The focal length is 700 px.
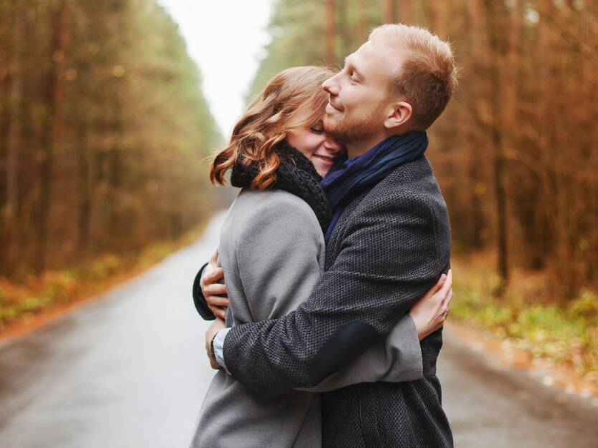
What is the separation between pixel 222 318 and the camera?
2.32 metres

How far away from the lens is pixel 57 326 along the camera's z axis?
43.8ft

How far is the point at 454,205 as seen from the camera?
27.0m

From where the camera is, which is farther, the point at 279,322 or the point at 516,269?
the point at 516,269

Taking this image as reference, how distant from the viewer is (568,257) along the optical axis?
12515 mm

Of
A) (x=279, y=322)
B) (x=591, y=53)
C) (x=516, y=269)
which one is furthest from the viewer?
(x=516, y=269)

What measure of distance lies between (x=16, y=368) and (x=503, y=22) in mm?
13879

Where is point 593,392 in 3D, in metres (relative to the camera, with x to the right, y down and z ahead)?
(3.13, 1.80, 7.40)

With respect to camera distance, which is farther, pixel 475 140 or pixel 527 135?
pixel 475 140

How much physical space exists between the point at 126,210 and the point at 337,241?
32.4 meters

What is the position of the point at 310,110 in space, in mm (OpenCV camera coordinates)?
(37, -368, 2261)

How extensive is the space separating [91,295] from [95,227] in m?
12.0

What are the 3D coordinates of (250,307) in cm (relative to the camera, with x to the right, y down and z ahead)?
(-14, 25, 207)

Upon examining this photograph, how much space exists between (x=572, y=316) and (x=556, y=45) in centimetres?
602

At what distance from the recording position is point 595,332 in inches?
388

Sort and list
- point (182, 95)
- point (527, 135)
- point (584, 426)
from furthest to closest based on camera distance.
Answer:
point (182, 95), point (527, 135), point (584, 426)

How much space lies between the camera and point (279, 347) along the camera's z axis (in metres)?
1.89

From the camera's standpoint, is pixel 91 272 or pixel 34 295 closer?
pixel 34 295

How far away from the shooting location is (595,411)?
21.8 feet

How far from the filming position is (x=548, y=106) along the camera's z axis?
1384 cm

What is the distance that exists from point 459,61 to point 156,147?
12.0 m

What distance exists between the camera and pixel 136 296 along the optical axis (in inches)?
716

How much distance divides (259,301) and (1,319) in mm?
12590
